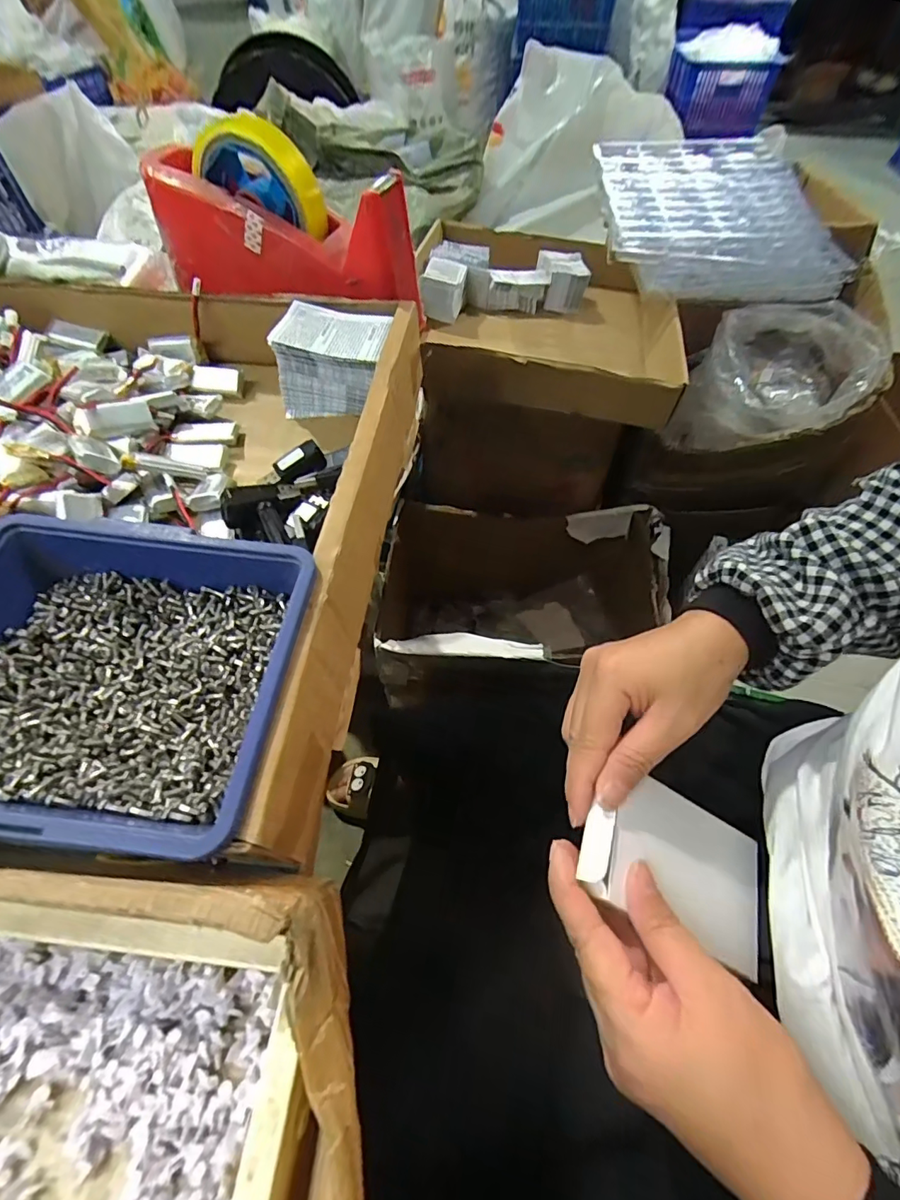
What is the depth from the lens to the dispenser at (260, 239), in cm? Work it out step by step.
Opposite edges: (147, 193), (410, 229)
True size across the line of sight: about 18.5 cm
Size in the image = sqrt((410 - 147)^2 + (229 - 193)^2) = 265 px
Focal length: about 490 px
Distance = focal length * true size / size in the image = 490 * 18.5 / 265 = 34.2 cm
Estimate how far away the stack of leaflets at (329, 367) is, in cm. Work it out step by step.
Opposite edges: (267, 338), (387, 338)
True size across the line of sight: about 8.4 cm
Size in the image = 387 - 267 = 120 px
Distance = focal length * true size / size in the image = 490 * 8.4 / 120 = 34.3 cm
